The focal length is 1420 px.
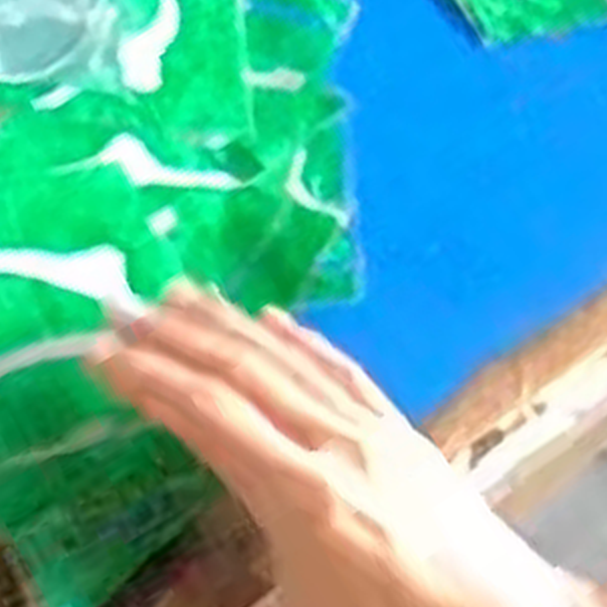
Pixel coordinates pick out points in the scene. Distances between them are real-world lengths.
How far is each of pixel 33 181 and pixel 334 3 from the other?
0.170m

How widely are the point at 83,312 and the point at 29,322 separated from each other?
1.9 centimetres

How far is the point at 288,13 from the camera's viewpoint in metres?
0.610

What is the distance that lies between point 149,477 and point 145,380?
1.92 inches

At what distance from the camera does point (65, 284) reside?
49.8 cm

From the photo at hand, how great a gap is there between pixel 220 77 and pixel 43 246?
0.360ft

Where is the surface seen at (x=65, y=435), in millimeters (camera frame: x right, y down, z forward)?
(-79, 43, 466)

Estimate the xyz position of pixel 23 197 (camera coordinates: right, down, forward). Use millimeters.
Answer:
(-104, -39, 521)

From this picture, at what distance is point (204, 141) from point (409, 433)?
0.162 metres

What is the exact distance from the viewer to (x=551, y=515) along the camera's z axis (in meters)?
1.365

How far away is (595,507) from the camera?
1.371 m

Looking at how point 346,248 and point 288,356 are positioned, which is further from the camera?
point 346,248

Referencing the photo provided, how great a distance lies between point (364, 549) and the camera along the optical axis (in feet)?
1.340

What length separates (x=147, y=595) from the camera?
446mm

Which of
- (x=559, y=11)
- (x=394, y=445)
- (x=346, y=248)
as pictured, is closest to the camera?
(x=394, y=445)

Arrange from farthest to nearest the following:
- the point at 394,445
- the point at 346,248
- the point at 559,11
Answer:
the point at 559,11
the point at 346,248
the point at 394,445

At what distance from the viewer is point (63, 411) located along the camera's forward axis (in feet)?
1.546

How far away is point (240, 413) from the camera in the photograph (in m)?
0.419

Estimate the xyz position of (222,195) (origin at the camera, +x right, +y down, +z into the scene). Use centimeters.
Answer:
(-3.1, -4.2, 54.6)

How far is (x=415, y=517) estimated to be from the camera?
422 millimetres

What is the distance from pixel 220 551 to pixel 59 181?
0.526 feet

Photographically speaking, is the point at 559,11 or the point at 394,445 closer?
the point at 394,445
